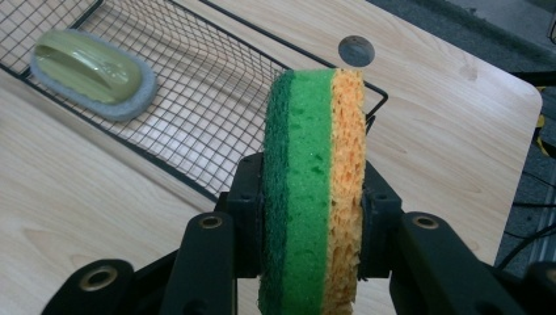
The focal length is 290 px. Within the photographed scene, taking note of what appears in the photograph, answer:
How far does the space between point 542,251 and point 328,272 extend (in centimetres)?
135.8

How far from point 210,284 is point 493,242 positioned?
1.233ft

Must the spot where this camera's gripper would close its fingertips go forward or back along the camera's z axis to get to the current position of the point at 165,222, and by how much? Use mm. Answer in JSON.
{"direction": "forward", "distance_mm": 188}

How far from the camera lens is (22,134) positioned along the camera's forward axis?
316mm

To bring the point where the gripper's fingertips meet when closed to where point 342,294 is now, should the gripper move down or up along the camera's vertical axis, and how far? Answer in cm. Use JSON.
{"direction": "down", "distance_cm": 3.0}

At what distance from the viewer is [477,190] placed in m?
0.335

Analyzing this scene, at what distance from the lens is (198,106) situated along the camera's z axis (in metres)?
0.339

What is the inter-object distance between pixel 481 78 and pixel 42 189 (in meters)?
0.550

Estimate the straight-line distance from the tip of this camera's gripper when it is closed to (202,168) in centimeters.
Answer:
22.6

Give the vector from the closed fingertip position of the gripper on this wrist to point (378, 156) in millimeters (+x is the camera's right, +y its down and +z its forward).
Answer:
(111, -7, 225)

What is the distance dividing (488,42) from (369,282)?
4.661 ft

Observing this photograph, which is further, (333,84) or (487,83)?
(487,83)

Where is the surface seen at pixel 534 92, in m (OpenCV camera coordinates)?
(0.346, -0.087, 0.381)

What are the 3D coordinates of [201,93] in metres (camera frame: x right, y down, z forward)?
(-0.092, -0.076, 0.344)

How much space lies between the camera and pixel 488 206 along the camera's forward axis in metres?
0.330

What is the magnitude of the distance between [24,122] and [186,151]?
186mm

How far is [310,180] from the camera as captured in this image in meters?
0.074

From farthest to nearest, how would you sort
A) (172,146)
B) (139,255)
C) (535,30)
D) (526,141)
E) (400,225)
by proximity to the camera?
1. (535,30)
2. (526,141)
3. (172,146)
4. (139,255)
5. (400,225)

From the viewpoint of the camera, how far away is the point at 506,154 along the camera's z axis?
1.153 ft

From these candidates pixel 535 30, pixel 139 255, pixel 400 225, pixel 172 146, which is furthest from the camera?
pixel 535 30

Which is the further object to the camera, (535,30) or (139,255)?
(535,30)

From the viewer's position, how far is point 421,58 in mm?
383

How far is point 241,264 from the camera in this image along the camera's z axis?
0.081 metres

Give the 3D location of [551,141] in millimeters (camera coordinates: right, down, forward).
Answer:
(1097, -64, 1136)

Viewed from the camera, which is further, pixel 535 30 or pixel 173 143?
pixel 535 30

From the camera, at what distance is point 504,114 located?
368 mm

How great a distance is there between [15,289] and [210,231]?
33.2 centimetres
